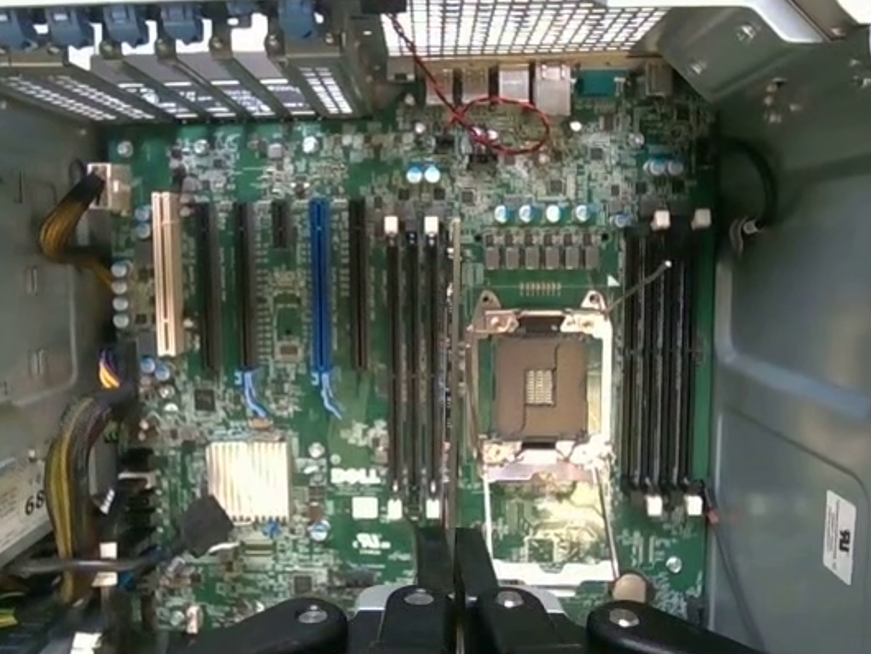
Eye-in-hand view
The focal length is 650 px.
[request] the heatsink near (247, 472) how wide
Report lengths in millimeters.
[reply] 45
